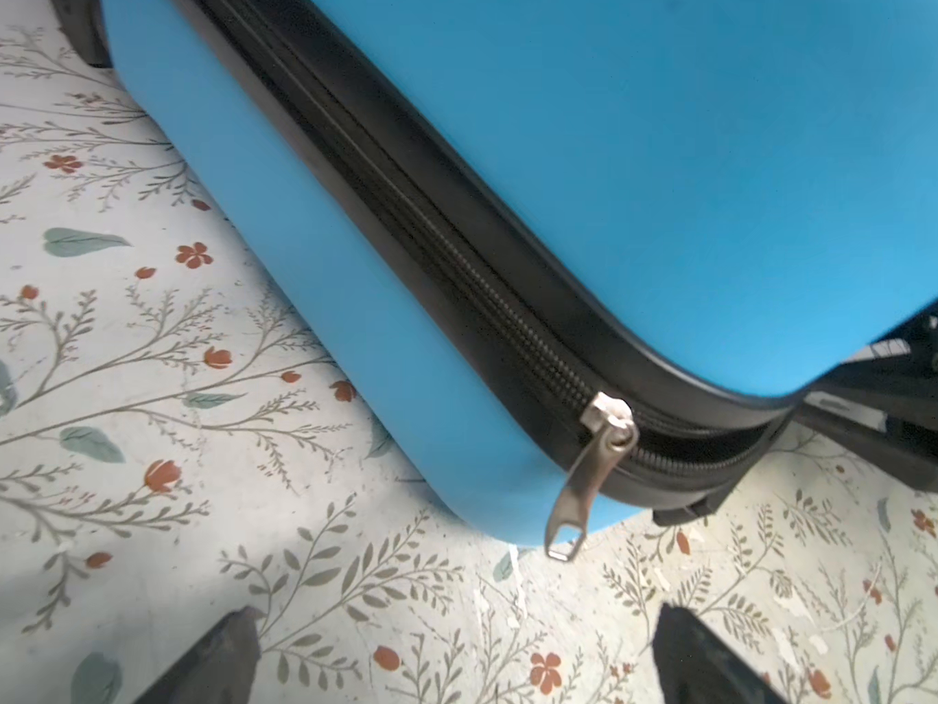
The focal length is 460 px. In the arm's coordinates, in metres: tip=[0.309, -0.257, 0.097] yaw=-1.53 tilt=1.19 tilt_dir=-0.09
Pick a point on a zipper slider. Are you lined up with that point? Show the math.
Zipper slider: at (607, 417)
Where the gripper would land if lowered vertically: (370, 698)
Gap right in the picture ≈ 0.029 m
Gap up in the picture ≈ 0.038 m
Picture right, in the arm's axes = (cos(yaw), sin(yaw)) = (cos(-1.53), sin(-1.53)) = (0.041, -0.999)
Picture up, in the arm's axes = (-sin(yaw), cos(yaw)) = (0.999, 0.041)
Move = gap right × picture right + gap up × picture up = 0.029 × (0.041, -0.999) + 0.038 × (0.999, 0.041) = (0.039, -0.027) m
New position = tip + move = (0.309, -0.257) + (0.039, -0.027) = (0.348, -0.284) m
Distance to move = √(0.039² + (-0.027)²) = 0.047 m
Lined up (within 0.02 m)? 0.047 ≥ 0.02, so no
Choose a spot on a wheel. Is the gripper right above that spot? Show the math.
Wheel: at (81, 25)
Where the gripper would land if lowered vertically: (370, 698)
Gap right in the picture ≈ -0.204 m
Gap up in the picture ≈ 0.288 m
Picture right, in the arm's axes = (cos(yaw), sin(yaw)) = (cos(-1.53), sin(-1.53)) = (0.041, -0.999)
Picture up, in the arm's axes = (-sin(yaw), cos(yaw)) = (0.999, 0.041)
Move = gap right × picture right + gap up × picture up = -0.204 × (0.041, -0.999) + 0.288 × (0.999, 0.041) = (0.279, 0.216) m
New position = tip + move = (0.309, -0.257) + (0.279, 0.216) = (0.588, -0.041) m
Distance to move = √(0.279² + 0.216²) = 0.353 m
Lined up (within 0.02 m)? 0.353 ≥ 0.02, so no
